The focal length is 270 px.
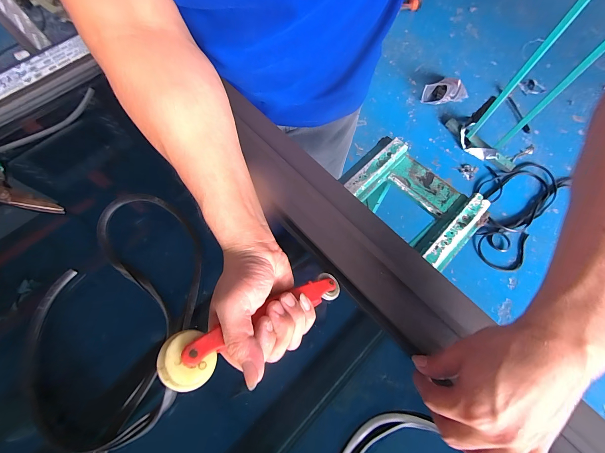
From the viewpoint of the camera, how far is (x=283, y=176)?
0.404 metres

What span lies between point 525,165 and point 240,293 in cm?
175.6

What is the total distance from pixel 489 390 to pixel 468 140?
1.585 metres

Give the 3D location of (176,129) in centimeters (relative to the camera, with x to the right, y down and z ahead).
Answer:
(-11.7, -9.0, 25.4)

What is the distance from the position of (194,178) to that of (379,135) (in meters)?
1.484

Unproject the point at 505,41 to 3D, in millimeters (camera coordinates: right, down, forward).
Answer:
(1363, -1242, 1835)

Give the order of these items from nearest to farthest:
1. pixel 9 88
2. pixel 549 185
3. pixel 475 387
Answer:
pixel 475 387 → pixel 9 88 → pixel 549 185

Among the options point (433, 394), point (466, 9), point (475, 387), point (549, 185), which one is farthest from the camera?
point (466, 9)

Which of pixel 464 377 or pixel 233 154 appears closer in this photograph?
pixel 464 377

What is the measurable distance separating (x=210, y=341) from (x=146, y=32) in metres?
0.274

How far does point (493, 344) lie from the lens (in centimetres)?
23.3

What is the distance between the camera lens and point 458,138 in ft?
4.944

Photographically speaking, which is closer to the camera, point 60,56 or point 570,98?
point 60,56

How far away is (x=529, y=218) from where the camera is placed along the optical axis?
1.330 metres

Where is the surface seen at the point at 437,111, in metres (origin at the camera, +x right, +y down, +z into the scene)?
(0.790, -0.678, 1.603)

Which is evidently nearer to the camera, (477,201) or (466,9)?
(477,201)

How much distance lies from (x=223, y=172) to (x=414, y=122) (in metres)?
1.592

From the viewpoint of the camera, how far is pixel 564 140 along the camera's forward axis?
157.2 cm

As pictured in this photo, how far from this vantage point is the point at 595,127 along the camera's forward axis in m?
0.230

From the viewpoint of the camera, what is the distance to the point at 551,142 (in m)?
1.620

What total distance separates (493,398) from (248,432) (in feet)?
0.876

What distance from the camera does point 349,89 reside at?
1.430 ft

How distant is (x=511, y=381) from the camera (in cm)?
21.2
